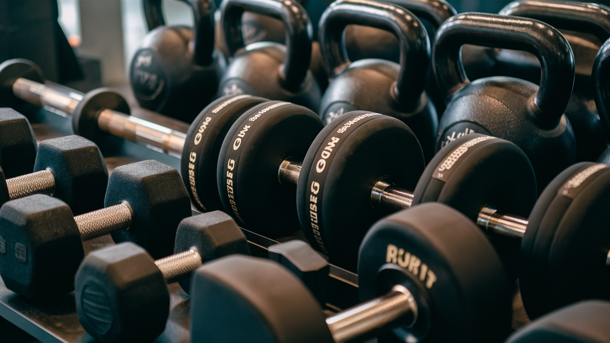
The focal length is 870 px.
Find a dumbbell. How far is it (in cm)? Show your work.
Location: (388, 288)
Edges: (190, 308), (505, 274)
Span in pixels = √((505 − 190)² + (308 − 274)²) = 317 px
Physical span ≈ 31.8 cm
Depth = focal length × physical span ÷ span in pixels = 870 × 31.8 ÷ 317 = 87.3 cm
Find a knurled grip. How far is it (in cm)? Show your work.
Location: (104, 221)
Edges: (78, 229), (131, 212)
Span in pixels = √((131 − 78)² + (229 − 212)²) = 56 px
Physical span ≈ 7.0 cm
Depth = focal length × physical span ÷ span in pixels = 870 × 7.0 ÷ 56 = 108.8 cm
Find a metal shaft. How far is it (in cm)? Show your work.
Location: (104, 119)
Edges: (13, 84), (182, 146)
Span in pixels = √((182 − 13)² + (146 − 84)²) = 180 px
Physical span ≈ 31.6 cm
Depth = focal length × physical span ÷ span in pixels = 870 × 31.6 ÷ 180 = 152.7 cm
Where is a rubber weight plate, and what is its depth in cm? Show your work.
Location: (352, 179)
Edges: (315, 247), (387, 116)
Span in pixels = √((387 − 315)² + (247 − 116)²) = 149 px
Physical span ≈ 18.7 cm
Depth = focal length × physical span ÷ span in pixels = 870 × 18.7 ÷ 149 = 109.2 cm
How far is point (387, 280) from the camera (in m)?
0.934
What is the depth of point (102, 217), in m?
1.090
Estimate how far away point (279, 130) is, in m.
1.174
